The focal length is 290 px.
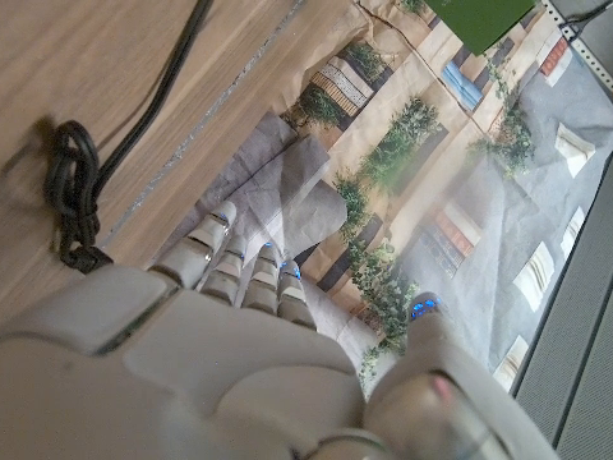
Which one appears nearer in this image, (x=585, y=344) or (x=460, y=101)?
(x=460, y=101)

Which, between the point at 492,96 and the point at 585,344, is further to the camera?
the point at 585,344

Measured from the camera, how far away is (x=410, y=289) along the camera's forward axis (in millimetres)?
650

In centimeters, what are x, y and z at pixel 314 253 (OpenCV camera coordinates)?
(1.5, 4.7, 61.6)

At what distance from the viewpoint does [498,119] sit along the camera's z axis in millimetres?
787

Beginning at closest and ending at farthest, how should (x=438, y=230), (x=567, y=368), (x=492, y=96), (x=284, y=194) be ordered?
(x=284, y=194)
(x=438, y=230)
(x=492, y=96)
(x=567, y=368)

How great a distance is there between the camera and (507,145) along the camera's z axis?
2.559 ft

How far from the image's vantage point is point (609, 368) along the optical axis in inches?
46.08

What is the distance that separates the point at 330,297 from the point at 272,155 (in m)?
0.308

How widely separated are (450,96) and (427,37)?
14.6 centimetres

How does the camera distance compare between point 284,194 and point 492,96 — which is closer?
point 284,194

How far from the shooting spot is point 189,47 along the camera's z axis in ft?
0.588

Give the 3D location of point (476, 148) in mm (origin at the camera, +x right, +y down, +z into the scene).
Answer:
(414, -183, 744)

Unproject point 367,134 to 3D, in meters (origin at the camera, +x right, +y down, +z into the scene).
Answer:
(0.132, -0.195, 0.657)

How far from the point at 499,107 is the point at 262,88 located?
674 mm

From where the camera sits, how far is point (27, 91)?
107mm

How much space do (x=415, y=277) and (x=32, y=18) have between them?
682 mm

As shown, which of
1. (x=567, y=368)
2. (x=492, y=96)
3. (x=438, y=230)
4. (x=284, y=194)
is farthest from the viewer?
(x=567, y=368)

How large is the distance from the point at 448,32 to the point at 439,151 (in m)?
0.291

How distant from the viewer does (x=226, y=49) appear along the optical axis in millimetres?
247

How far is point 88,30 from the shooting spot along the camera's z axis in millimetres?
116

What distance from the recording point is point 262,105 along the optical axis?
0.522 m

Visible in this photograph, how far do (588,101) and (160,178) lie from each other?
4.012 ft
